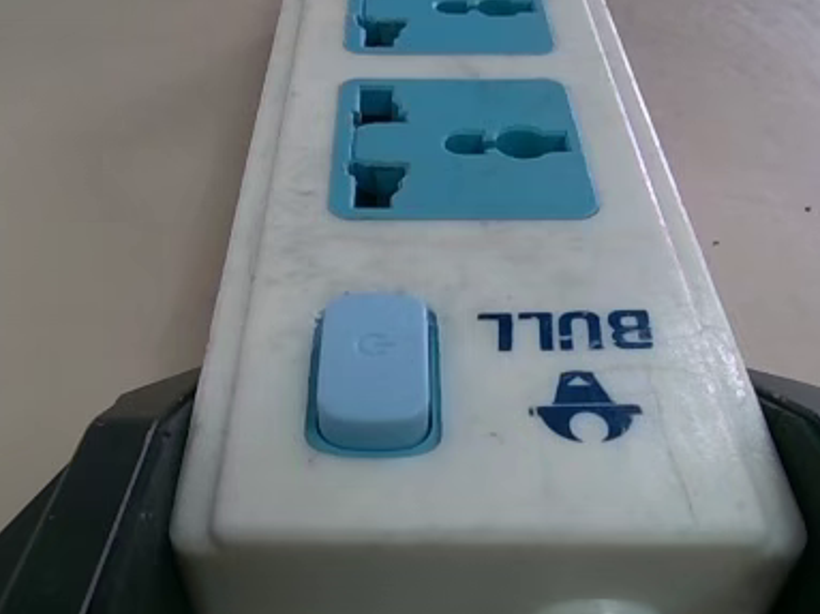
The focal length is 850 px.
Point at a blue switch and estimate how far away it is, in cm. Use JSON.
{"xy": [373, 379], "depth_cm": 8.3}
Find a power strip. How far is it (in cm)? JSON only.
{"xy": [484, 458], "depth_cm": 8.0}
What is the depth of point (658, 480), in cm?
7.7
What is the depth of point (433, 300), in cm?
9.5
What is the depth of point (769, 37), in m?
0.22
